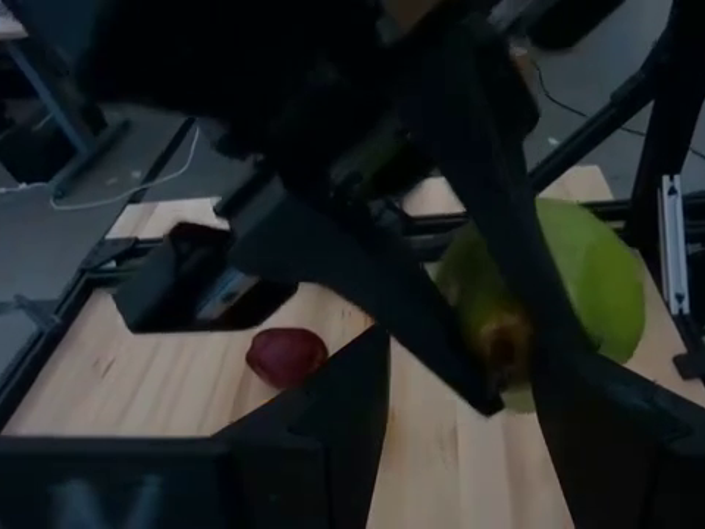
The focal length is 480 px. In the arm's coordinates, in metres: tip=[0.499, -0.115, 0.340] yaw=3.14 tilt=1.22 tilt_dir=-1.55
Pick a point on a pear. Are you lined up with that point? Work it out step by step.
Pear: pixel (595, 262)
Going straight down, the gripper lands at: (470, 387)
Offset right in the image ≈ 0.037 m
Offset up in the image ≈ 0.030 m
Image right, in the arm's axes = (cos(yaw), sin(yaw)) = (cos(3.14), sin(3.14)) = (-1.000, 0.002)
Image up, in the arm's axes = (-sin(yaw), cos(yaw)) = (-0.002, -1.000)
Move = offset right · image right + offset up · image up = 0.037 · (-1.000, 0.002) + 0.030 · (-0.002, -1.000) = (-0.037, -0.030) m
Target = tip + move = (0.499, -0.115) + (-0.037, -0.030) = (0.462, -0.145) m
Distance to move = √((-0.037)² + (-0.030)²) = 0.048 m
Lined up (within 0.02 m)? 0.048 ≥ 0.02, so no
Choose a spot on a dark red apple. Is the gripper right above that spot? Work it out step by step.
Dark red apple: pixel (285, 354)
Going straight down, the gripper lands at: (470, 387)
Offset right in the image ≈ -0.168 m
Offset up in the image ≈ 0.229 m
Image right, in the arm's axes = (cos(yaw), sin(yaw)) = (cos(3.14), sin(3.14)) = (-1.000, 0.002)
Image up, in the arm's axes = (-sin(yaw), cos(yaw)) = (-0.002, -1.000)
Move = offset right · image right + offset up · image up = -0.168 · (-1.000, 0.002) + 0.229 · (-0.002, -1.000) = (0.168, -0.229) m
Target = tip + move = (0.499, -0.115) + (0.168, -0.229) = (0.667, -0.344) m
Distance to move = √(0.168² + (-0.229)²) = 0.284 m
Lined up (within 0.02 m)? 0.284 ≥ 0.02, so no
